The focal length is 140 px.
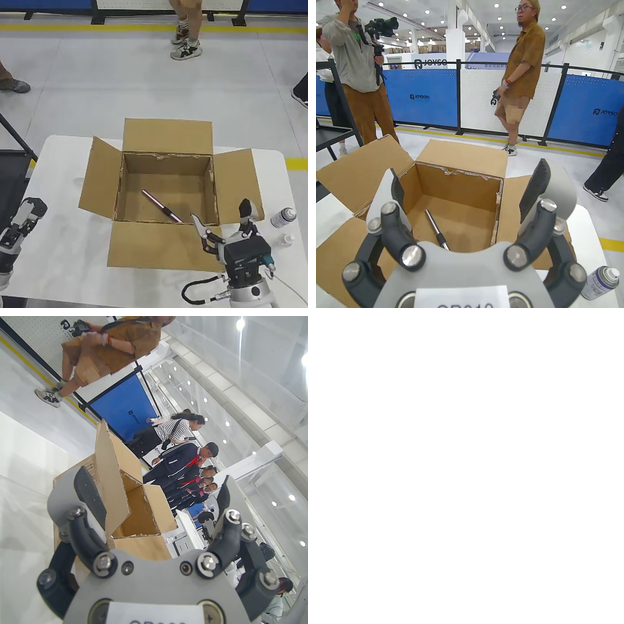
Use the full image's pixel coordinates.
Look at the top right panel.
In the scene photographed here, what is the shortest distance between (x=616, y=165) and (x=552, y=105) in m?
1.327

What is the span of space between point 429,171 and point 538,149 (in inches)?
84.12

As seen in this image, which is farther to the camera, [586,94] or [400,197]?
[586,94]

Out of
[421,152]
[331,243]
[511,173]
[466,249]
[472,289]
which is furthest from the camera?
[511,173]

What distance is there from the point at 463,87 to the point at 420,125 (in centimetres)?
123.4

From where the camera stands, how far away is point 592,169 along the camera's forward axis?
5.890 feet

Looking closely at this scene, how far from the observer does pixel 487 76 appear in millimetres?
2163

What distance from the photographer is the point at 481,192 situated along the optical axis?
1.448 ft

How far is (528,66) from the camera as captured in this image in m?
1.320

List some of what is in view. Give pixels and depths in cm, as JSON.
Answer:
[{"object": "rod", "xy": [435, 227], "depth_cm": 41.3}]

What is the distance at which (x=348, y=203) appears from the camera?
0.296 metres

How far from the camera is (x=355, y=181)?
1.069ft

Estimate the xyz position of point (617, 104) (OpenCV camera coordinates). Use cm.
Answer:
(222.4, -75.1, 191.5)

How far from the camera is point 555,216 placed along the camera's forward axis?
7.2 centimetres

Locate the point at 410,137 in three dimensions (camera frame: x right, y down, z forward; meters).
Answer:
(-1.044, -0.267, 2.458)

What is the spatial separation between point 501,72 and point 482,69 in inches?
11.42

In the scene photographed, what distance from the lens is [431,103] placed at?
8.429 ft

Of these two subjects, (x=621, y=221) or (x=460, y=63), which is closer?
(x=621, y=221)
